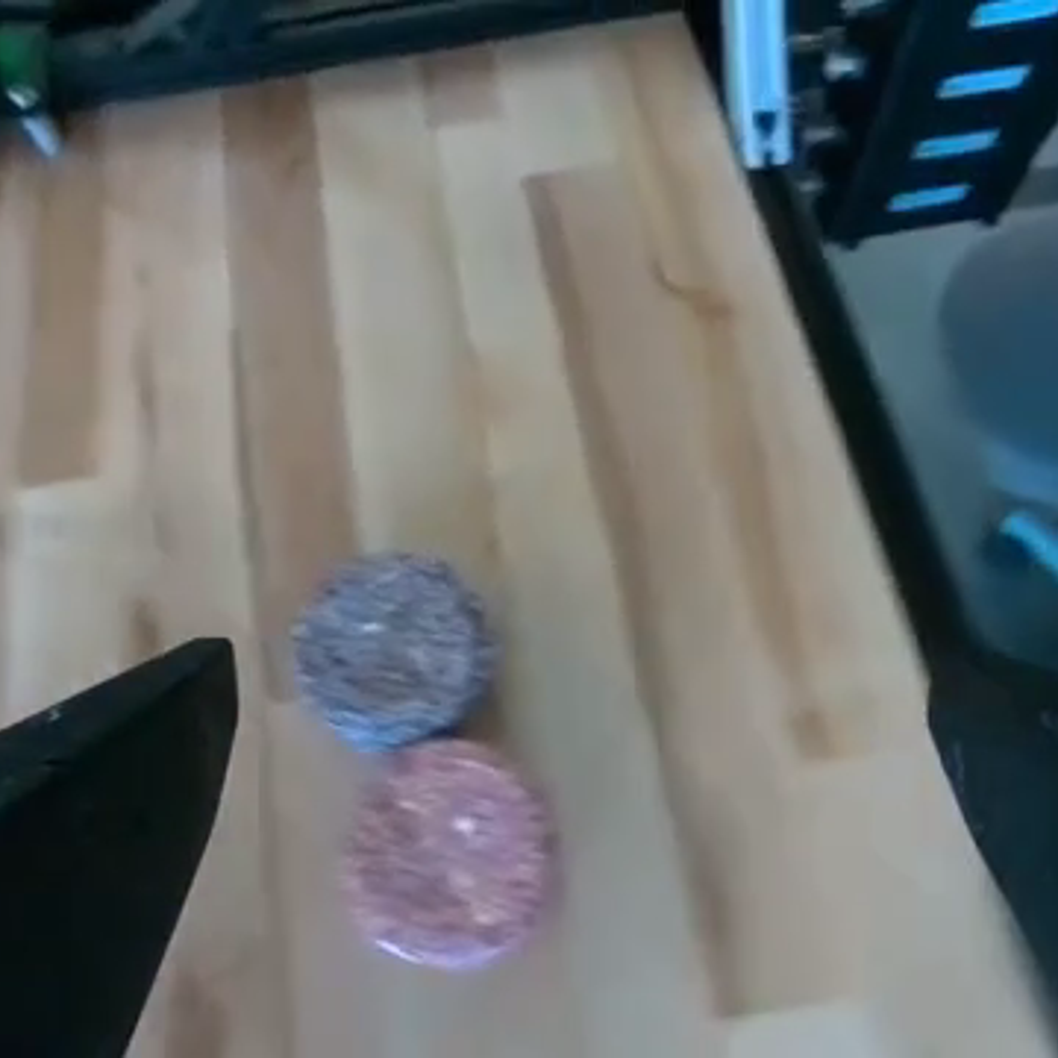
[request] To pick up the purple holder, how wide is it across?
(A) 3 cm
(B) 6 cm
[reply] B
